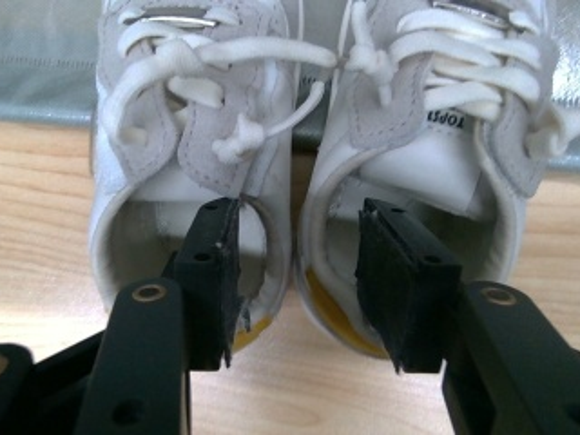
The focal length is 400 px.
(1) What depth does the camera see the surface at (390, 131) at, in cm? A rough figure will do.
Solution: 10 centimetres.
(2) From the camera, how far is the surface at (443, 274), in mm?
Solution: 75 millimetres.
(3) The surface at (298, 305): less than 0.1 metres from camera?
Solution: Nope.
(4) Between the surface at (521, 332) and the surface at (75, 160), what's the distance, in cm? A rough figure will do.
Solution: 18 centimetres.
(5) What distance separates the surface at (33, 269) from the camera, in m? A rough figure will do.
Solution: 0.18 metres.
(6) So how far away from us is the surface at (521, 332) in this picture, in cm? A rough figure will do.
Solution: 6 centimetres.
